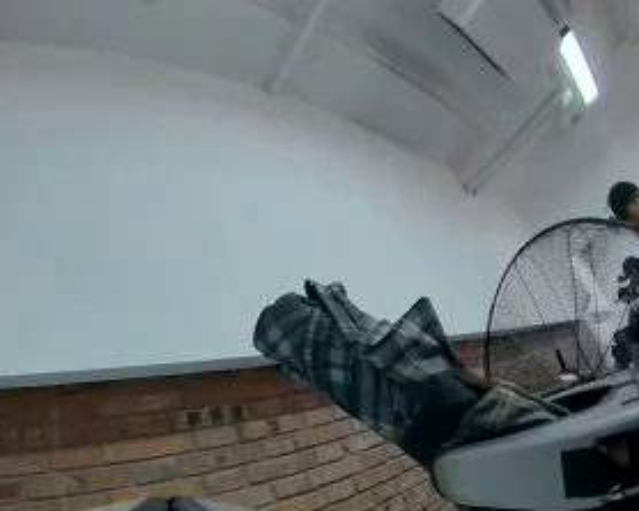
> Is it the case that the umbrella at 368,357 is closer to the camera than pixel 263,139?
yes
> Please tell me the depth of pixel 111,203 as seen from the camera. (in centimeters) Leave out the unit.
85
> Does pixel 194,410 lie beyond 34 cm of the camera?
yes
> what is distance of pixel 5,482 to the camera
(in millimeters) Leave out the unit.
392
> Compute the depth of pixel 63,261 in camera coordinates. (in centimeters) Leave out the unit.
65
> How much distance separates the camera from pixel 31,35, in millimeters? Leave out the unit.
1170
